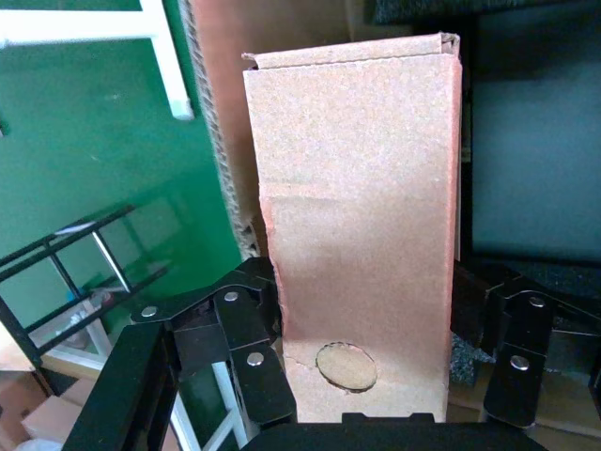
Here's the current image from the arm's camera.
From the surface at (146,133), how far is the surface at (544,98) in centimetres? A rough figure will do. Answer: 97
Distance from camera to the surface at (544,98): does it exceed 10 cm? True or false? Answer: true
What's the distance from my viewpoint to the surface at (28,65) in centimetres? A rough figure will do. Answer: 115
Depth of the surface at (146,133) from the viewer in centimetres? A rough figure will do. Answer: 108
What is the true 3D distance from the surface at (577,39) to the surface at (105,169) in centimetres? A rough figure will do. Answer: 121
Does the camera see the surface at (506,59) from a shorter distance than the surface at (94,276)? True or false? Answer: true
